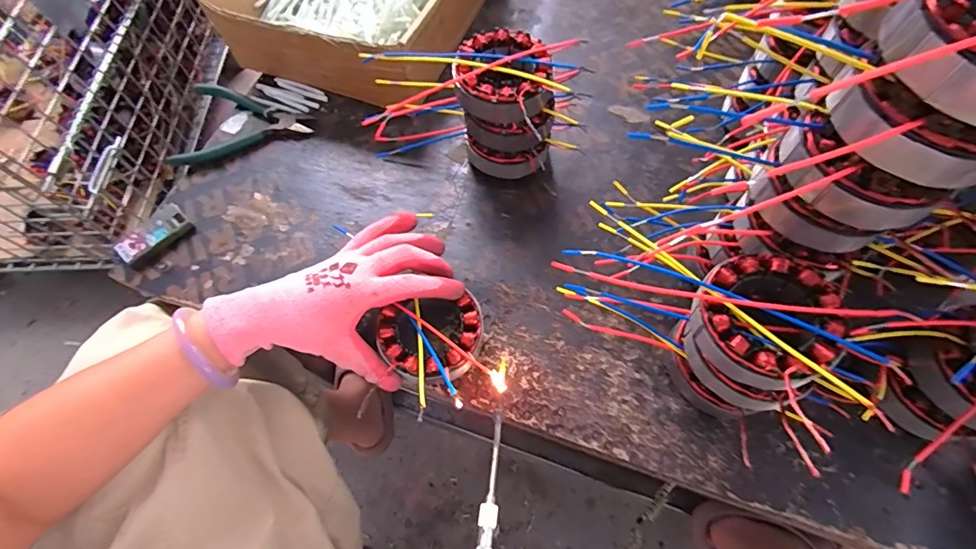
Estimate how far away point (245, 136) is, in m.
0.520
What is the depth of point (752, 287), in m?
0.285
